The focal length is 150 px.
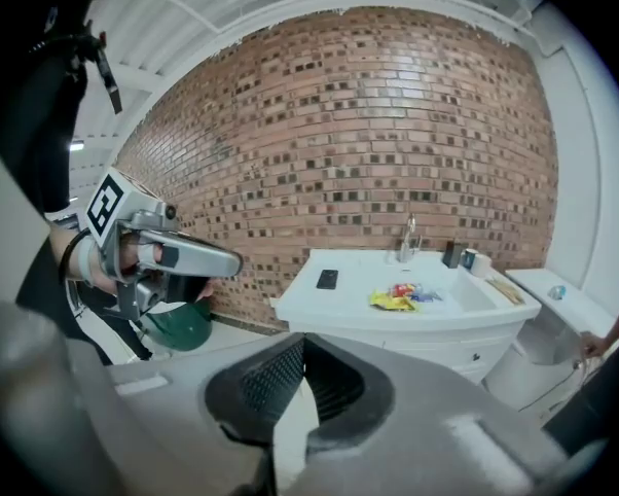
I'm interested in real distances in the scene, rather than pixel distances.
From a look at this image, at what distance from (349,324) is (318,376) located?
37.3 centimetres

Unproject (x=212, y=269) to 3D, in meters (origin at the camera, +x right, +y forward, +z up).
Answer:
(-0.095, 0.136, -0.020)

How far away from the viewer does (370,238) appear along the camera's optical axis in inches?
32.36

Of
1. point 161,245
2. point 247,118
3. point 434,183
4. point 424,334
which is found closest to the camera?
point 161,245

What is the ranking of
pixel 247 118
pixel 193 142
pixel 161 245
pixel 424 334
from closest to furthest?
pixel 161 245 → pixel 424 334 → pixel 247 118 → pixel 193 142

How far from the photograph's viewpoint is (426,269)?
68.4 centimetres

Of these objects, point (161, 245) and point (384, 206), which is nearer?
point (161, 245)

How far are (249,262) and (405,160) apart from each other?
1.147 metres

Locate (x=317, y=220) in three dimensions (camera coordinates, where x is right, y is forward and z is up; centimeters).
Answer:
(4.3, 86.6, 15.3)

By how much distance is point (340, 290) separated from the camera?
600mm

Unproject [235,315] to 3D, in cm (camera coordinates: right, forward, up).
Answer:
(-71.3, 134.4, -65.0)

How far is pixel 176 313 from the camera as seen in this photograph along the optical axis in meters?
0.902

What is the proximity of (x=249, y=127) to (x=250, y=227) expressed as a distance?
636 mm

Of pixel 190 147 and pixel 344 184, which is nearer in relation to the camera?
pixel 344 184

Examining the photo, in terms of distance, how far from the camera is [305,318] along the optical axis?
45.3 cm

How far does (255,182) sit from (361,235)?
69.3 cm

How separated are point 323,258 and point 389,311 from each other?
0.420 m

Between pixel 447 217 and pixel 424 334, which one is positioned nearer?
pixel 424 334

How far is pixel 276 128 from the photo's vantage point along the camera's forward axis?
750 mm

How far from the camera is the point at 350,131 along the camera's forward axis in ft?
2.216

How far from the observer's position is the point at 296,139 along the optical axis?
74.9 cm

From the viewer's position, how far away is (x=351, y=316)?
0.407 m

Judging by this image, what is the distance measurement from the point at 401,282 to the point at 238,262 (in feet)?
2.488
